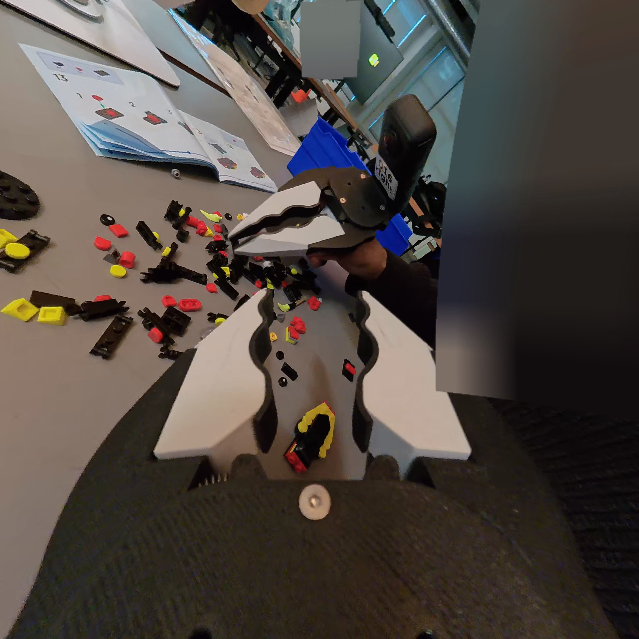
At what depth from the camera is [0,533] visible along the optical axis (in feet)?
0.302

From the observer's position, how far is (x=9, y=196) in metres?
0.142

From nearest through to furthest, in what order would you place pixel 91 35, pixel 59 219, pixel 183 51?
pixel 59 219, pixel 91 35, pixel 183 51

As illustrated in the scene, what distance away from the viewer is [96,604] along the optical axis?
39 millimetres

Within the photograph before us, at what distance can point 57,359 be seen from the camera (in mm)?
127

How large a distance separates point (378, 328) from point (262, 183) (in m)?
0.374

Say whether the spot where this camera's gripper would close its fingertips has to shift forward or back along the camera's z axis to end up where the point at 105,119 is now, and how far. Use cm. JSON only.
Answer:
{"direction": "forward", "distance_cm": 6.7}

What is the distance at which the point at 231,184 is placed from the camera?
33.5 centimetres

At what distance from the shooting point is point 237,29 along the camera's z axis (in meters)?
2.091

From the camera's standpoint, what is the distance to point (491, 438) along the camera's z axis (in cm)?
6.6

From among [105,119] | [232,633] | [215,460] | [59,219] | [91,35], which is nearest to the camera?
[232,633]

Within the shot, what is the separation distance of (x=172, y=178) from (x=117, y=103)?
0.068 meters

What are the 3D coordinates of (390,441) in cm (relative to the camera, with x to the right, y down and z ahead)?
(1.8, 3.1, 6.7)

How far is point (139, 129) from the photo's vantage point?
0.236 meters

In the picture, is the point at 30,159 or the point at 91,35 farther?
the point at 91,35

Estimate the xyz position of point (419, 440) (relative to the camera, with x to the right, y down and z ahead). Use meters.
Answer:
(0.024, 0.029, 0.065)

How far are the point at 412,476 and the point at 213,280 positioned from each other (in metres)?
0.211

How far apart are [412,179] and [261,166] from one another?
297 millimetres

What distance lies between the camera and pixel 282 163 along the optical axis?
0.525m

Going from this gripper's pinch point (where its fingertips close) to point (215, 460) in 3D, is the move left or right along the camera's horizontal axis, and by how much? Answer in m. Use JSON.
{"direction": "left", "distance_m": 0.024}

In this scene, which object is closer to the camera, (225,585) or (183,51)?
(225,585)

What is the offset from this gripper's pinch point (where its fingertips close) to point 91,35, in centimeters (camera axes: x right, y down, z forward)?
(-23.0, -27.2, 11.8)

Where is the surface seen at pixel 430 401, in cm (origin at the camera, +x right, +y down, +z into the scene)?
(3.1, 2.3, 7.5)

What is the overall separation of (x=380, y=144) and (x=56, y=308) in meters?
0.258

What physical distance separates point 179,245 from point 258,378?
0.610 ft

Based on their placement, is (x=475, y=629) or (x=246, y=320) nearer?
(x=475, y=629)

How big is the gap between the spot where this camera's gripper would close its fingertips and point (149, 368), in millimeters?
107
